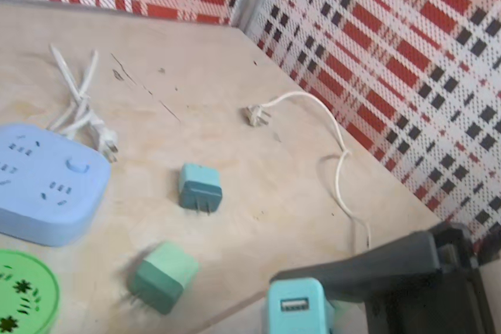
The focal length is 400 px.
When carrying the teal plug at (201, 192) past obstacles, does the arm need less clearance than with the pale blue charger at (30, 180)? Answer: Yes.
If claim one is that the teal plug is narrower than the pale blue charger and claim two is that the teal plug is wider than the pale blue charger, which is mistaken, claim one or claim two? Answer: Claim two.
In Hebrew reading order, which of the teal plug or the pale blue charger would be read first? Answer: The teal plug.
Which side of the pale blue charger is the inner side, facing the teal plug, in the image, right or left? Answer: Right.
